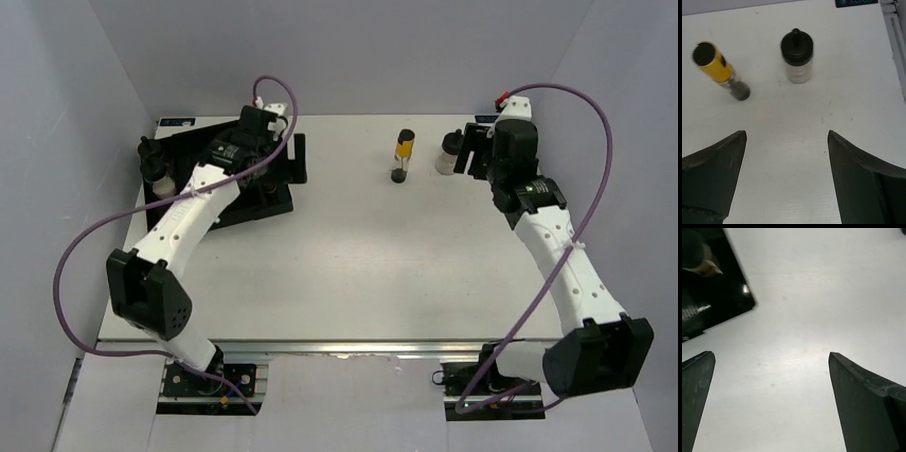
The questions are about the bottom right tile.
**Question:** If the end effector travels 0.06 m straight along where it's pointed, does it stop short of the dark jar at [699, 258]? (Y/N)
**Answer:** Y

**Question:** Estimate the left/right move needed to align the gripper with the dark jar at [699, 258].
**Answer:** I'd say 77 mm to the left.

